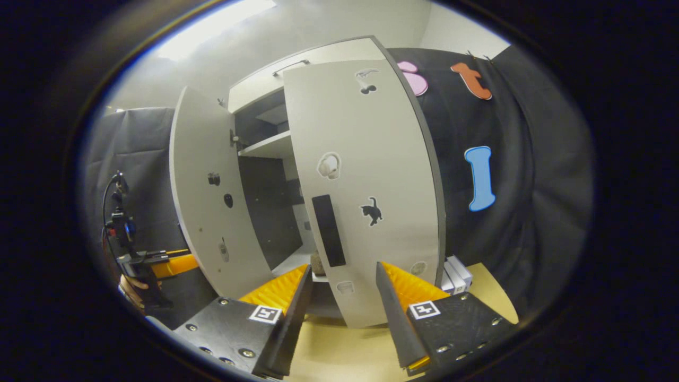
Input: Find the distance between the shoe cabinet at 265,154 and the camera. In inches, please. No need to be exact. Reply in plain English.
Output: From the look of it, the shoe cabinet at 265,154 is 22 inches from the camera.
Input: Find the distance between the spot at 429,189 and the camera. In inches, please. No need to be exact. Reply in plain English.
Output: From the look of it, the spot at 429,189 is 13 inches from the camera.
Input: Find the distance between the spot at 251,216 and the camera. In inches, please. No need to be exact. Reply in plain English.
Output: From the look of it, the spot at 251,216 is 18 inches from the camera.
